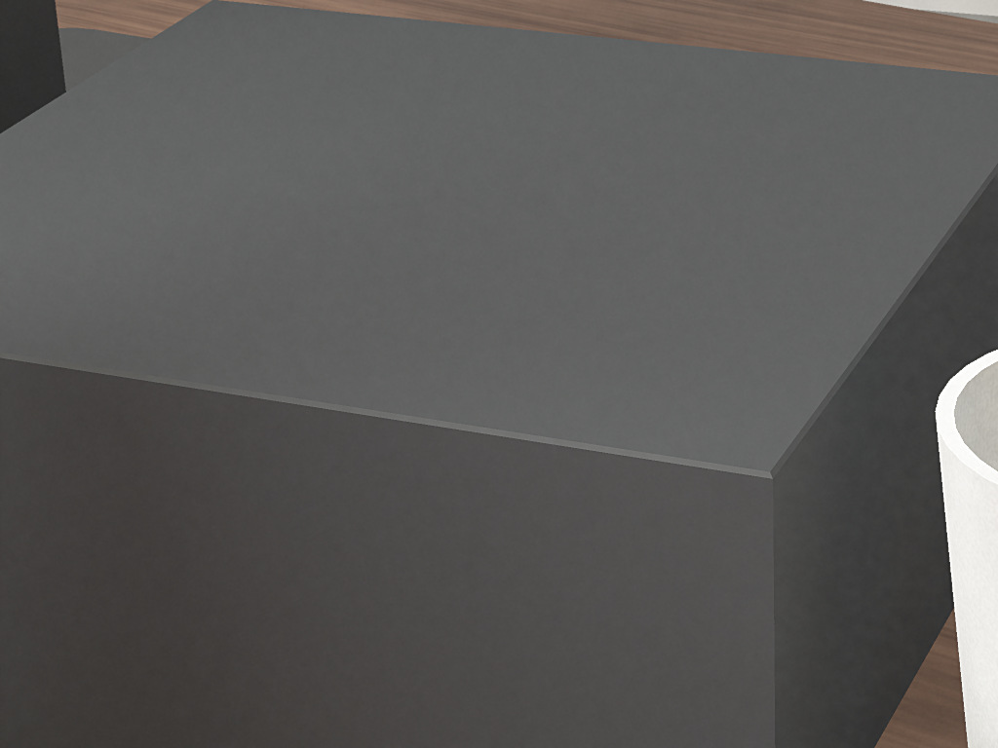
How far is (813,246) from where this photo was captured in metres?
0.565

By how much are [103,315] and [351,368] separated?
2.26 inches

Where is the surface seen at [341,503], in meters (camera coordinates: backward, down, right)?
(-0.520, 0.024, -0.029)

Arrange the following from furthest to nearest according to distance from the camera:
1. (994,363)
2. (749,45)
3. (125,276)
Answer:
(749,45) → (125,276) → (994,363)

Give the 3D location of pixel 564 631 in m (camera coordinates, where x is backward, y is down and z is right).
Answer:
(-0.511, 0.046, 0.012)

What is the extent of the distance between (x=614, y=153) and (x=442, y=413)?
0.420 feet

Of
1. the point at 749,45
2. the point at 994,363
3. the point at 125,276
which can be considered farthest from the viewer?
the point at 749,45

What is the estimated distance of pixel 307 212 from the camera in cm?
59.4

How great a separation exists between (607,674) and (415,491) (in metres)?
0.048

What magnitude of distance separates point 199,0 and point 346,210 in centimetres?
45.1

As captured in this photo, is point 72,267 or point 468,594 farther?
point 72,267

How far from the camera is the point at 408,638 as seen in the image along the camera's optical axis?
0.526 meters

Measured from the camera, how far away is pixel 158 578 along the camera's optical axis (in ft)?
1.790

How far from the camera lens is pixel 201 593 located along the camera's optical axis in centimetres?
54.3

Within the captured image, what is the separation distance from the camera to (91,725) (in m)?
0.569

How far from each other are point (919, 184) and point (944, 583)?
8.5 centimetres

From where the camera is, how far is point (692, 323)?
535 mm

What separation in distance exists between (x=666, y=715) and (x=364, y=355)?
8.7 cm

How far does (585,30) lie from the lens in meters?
0.976

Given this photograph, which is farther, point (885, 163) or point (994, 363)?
point (885, 163)

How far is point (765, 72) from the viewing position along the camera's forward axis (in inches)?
25.90

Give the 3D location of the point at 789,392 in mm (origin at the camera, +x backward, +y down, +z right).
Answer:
(-507, 3, 52)
